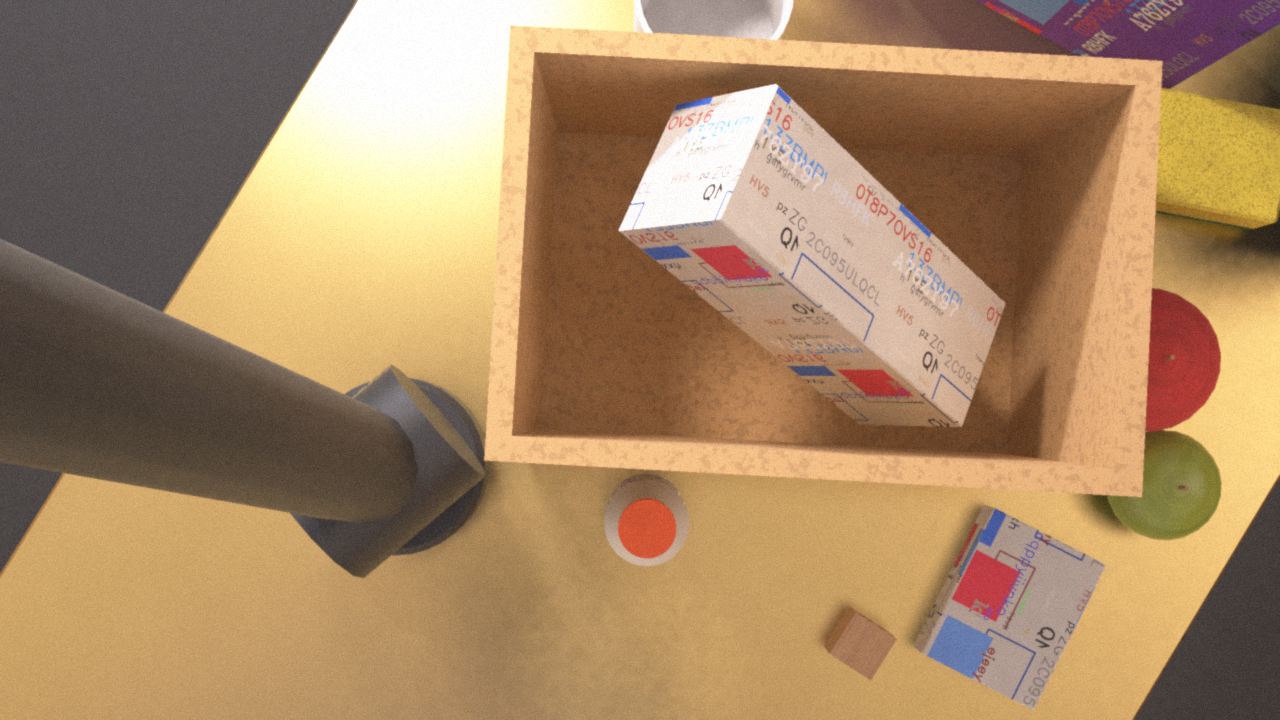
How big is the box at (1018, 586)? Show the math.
Real size ≈ 9.2 cm
Opposite edges: (973, 678), (1045, 534)
Apparent size = √((1045 − 973)² + (678 − 534)²) = 161 px
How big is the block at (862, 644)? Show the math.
Real size ≈ 3.2 cm
Opposite edges: (836, 628), (883, 658)
Apparent size = √((883 − 836)² + (658 − 628)²) = 56 px
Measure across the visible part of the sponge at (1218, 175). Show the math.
Real size ≈ 7.1 cm
Opposite edges: (1216, 223), (1222, 99)
Apparent size = √((1222 − 1216)² + (223 − 99)²) = 124 px
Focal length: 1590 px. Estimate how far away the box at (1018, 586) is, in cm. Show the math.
Distance from the camera = focal length × real size ÷ apparent size = 1590 × 9.2 ÷ 161 = 90.9 cm
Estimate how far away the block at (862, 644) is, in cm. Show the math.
Distance from the camera = focal length × real size ÷ apparent size = 1590 × 3.2 ÷ 56 = 90.9 cm
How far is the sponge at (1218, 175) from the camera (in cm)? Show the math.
Distance from the camera = focal length × real size ÷ apparent size = 1590 × 7.1 ÷ 124 = 91.0 cm
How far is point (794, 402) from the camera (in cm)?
94.3
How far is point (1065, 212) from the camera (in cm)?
84.1
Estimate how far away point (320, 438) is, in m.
0.65
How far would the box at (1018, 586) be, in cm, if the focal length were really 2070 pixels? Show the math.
Distance from the camera = focal length × real size ÷ apparent size = 2070 × 9.2 ÷ 161 = 118.3 cm
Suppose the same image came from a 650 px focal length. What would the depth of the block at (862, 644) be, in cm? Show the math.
Distance from the camera = focal length × real size ÷ apparent size = 650 × 3.2 ÷ 56 = 37.1 cm
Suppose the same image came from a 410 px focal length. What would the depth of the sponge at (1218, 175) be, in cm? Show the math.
Distance from the camera = focal length × real size ÷ apparent size = 410 × 7.1 ÷ 124 = 23.5 cm
